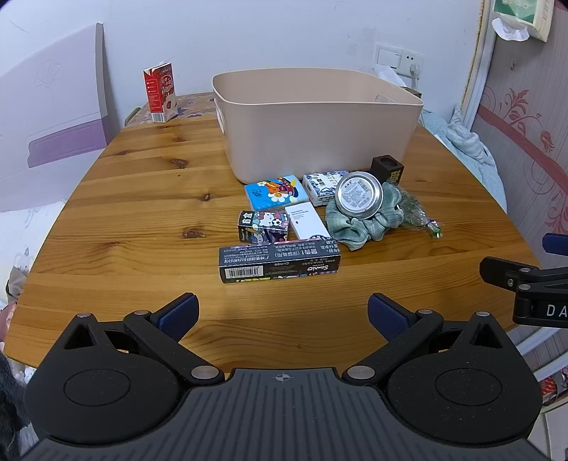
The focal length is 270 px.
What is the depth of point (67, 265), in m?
0.244
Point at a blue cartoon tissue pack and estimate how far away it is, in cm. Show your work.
Position in the image: (273, 195)
Edges: (249, 201), (303, 189)
Apparent span = √((303 - 249)² + (201 - 189)²) = 55 px
Real span ≈ 6.7 cm
Depth = focal length · real span / apparent span = 270 · 6.7 / 55 = 32.9 cm
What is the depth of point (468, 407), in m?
0.039
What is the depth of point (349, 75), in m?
0.441
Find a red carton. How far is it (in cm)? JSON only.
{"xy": [158, 79], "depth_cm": 44.2}
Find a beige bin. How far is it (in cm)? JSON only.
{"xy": [294, 120], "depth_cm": 27.5}
